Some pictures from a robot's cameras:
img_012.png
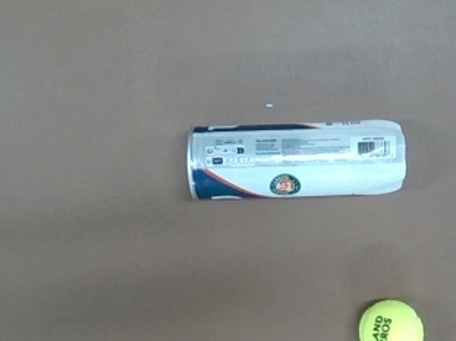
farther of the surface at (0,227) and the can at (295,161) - the surface at (0,227)
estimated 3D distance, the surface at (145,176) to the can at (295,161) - 179 mm
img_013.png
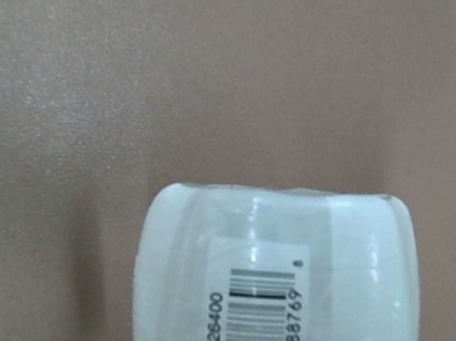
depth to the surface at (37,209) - 178 mm
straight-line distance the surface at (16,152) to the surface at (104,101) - 30 mm
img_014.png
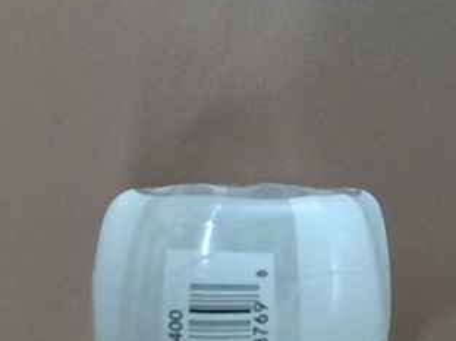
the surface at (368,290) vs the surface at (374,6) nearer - the surface at (368,290)
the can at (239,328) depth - 113 mm
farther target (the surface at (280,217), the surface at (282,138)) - the surface at (282,138)
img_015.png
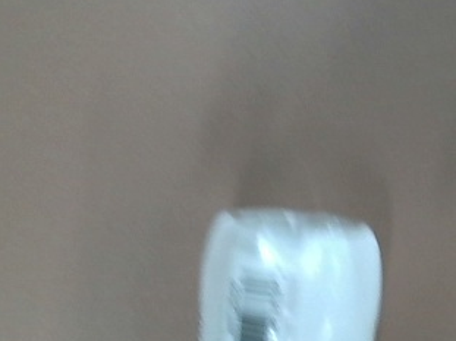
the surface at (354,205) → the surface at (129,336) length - 130 mm
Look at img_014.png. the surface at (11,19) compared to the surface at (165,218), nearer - the surface at (165,218)
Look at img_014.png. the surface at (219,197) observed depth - 118 mm
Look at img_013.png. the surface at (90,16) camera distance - 182 mm
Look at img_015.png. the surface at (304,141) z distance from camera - 277 mm
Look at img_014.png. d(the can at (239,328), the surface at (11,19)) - 130 mm
